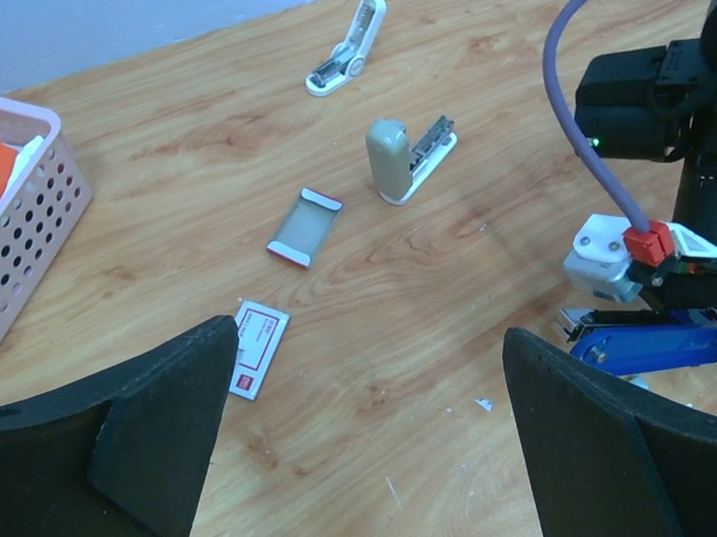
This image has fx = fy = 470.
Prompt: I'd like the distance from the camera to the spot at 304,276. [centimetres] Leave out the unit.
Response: 39.4

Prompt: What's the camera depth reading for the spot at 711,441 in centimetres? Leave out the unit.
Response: 6.0

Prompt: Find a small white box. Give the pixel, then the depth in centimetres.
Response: 256,350, 34.8 centimeters

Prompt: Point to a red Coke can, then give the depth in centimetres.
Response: not visible

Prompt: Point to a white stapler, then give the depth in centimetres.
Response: 344,52, 49.3 centimeters

